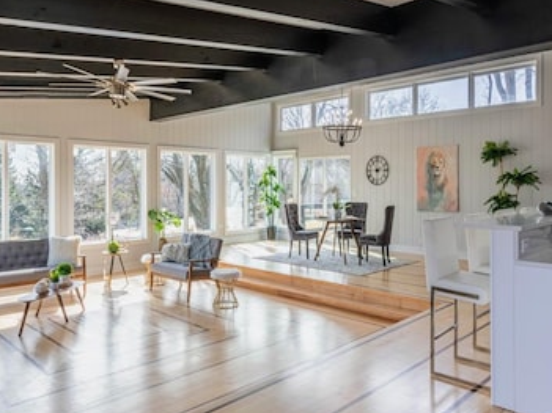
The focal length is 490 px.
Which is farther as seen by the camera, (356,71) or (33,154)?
(33,154)

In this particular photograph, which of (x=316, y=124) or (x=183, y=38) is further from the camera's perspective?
(x=316, y=124)

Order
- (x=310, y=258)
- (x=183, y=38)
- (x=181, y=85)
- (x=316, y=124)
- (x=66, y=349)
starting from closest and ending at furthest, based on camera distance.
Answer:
(x=183, y=38)
(x=66, y=349)
(x=181, y=85)
(x=310, y=258)
(x=316, y=124)

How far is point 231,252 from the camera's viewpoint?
9522mm

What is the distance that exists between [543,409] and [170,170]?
7850mm

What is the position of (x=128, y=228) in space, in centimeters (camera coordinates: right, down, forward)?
(-265, 39, 893)

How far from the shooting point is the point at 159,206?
9271 millimetres

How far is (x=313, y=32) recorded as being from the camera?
4.53m

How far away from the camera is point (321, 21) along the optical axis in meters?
3.48

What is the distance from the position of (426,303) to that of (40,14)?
15.0 ft

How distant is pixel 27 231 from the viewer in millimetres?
7697

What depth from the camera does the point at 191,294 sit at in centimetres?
701

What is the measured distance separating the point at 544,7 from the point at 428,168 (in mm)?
5925

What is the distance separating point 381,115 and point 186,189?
412 cm

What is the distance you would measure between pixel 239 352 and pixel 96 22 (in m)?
3.08

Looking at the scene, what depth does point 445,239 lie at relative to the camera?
3.68m

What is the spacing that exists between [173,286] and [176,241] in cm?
176

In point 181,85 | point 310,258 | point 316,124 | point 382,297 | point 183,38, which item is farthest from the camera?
point 316,124

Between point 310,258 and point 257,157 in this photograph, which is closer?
point 310,258

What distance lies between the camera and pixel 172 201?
955cm

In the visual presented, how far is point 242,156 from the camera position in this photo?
428 inches

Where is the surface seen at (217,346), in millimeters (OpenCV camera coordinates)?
(-563, 1356, 4839)

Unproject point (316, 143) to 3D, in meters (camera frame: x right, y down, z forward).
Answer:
(0.90, -1.38, 10.66)
